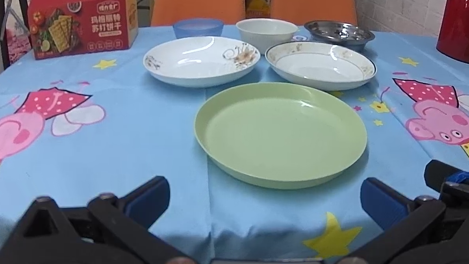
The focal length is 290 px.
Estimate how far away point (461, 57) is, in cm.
62.5
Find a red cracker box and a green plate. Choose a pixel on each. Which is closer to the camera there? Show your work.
Red cracker box: pixel (76, 13), depth ≈ 46.0 cm
Green plate: pixel (271, 134), depth ≈ 31.5 cm
Comparison: 31.5 < 46.0
Closer to the camera: green plate
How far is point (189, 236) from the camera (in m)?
0.20
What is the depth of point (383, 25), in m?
1.19
